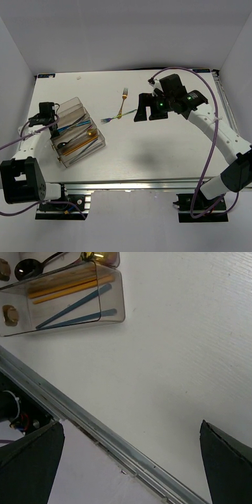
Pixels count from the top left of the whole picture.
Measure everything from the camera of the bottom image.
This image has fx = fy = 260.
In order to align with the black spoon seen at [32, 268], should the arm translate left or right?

left

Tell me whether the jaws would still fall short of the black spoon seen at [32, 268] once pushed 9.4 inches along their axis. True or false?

true

